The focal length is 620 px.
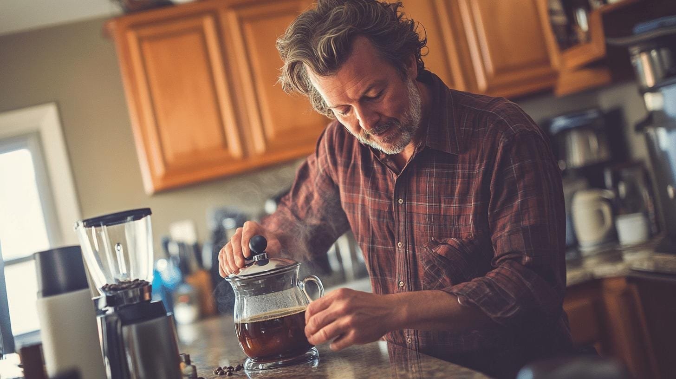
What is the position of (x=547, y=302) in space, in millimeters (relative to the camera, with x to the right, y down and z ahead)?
(391, 211, 1153)

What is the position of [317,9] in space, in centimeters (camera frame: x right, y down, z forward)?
(-5, -40, 138)

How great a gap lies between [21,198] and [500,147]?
2.89 meters

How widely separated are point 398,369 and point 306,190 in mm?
707

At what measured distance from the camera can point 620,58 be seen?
275 cm

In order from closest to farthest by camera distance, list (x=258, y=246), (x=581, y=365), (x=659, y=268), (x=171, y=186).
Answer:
(x=581, y=365) → (x=258, y=246) → (x=659, y=268) → (x=171, y=186)

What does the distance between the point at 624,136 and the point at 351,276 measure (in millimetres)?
1593

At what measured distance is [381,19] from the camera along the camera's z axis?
136cm

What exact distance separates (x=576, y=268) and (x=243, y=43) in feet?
6.11

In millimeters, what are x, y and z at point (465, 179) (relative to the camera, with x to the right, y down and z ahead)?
(276, -22, 1333)

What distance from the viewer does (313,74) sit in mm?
1358

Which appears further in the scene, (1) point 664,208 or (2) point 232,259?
(1) point 664,208

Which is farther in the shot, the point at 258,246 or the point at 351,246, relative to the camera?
the point at 351,246

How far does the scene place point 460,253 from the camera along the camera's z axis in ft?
4.33

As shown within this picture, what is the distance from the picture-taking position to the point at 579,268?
2.35 meters

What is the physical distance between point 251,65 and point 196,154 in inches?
20.6

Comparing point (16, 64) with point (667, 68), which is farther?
point (16, 64)

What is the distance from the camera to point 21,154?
3.31 metres

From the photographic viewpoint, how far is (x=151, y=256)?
125 cm

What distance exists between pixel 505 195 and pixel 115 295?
761mm

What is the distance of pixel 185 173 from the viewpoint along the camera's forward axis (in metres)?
3.00

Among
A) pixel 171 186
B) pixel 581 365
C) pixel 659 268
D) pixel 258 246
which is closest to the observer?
pixel 581 365

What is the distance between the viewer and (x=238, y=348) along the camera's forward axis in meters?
1.82
